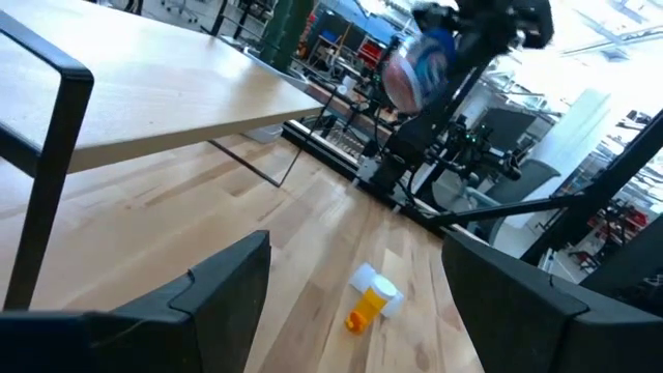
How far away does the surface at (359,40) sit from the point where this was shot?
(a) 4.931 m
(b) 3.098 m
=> (b) 3.098 m
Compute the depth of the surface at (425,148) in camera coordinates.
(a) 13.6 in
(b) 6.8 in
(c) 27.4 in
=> (c) 27.4 in
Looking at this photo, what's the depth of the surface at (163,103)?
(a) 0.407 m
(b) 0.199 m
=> (b) 0.199 m
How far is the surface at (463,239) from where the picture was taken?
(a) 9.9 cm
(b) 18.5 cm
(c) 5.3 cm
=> (a) 9.9 cm
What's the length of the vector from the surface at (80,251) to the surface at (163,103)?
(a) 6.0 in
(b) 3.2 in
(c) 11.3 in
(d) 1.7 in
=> (a) 6.0 in
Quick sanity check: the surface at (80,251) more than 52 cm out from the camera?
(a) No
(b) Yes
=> (a) No
